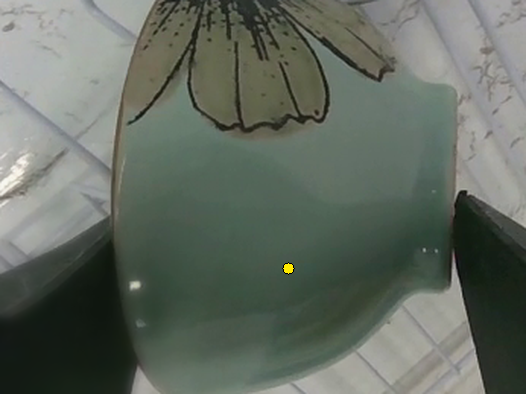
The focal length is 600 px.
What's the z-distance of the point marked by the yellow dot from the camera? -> approx. 0.116 m
